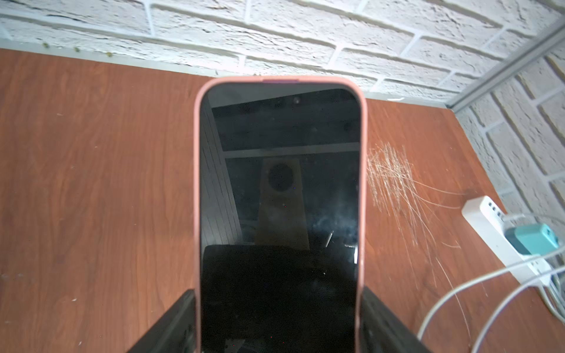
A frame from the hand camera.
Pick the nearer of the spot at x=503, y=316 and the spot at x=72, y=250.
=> spot at x=72, y=250
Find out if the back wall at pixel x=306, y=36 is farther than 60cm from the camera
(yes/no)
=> No.
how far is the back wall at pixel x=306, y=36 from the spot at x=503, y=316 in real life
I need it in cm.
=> 53.9
